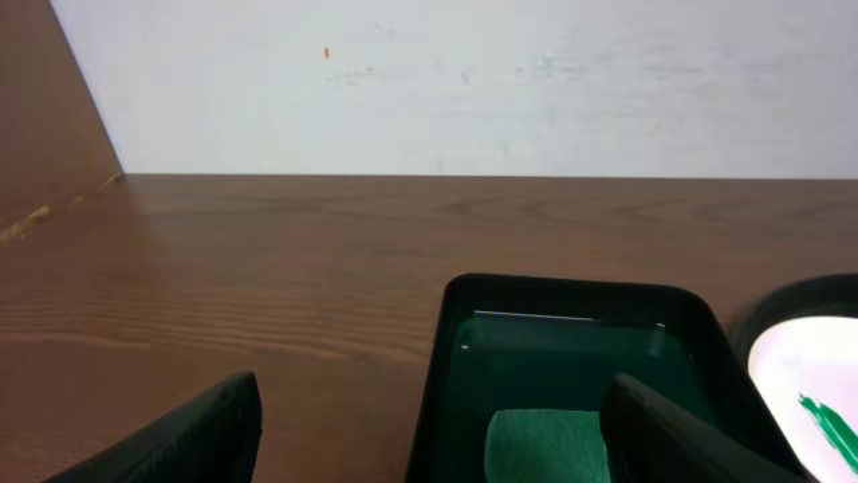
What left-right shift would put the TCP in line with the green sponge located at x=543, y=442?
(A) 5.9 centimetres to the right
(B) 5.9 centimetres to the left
(A)
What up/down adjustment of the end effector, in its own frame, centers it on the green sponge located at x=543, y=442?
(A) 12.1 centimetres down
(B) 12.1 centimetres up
(A)
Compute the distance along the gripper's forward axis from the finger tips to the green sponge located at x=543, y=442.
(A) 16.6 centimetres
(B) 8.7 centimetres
(B)
